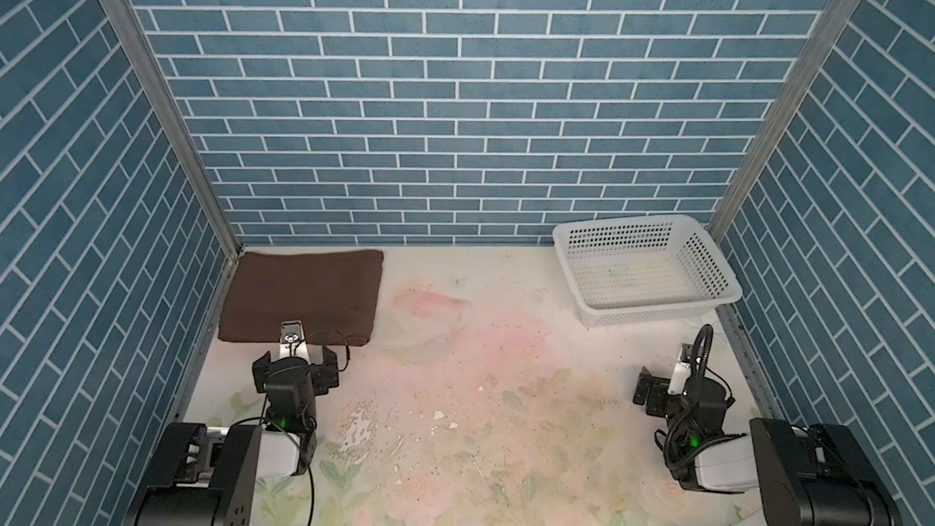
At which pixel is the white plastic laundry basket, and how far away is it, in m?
(617, 270), 1.188 m
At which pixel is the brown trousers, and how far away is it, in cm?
(335, 296), 111.9 cm
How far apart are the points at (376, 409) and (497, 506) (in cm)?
28.3
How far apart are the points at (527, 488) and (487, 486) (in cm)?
7.0
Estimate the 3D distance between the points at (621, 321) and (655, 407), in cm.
21.8
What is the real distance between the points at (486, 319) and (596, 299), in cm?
25.8
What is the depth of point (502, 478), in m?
0.880
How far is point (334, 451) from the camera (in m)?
0.905
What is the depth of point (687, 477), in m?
0.714
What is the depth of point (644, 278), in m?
1.178
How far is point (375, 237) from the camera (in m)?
1.265
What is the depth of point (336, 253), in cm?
119.1
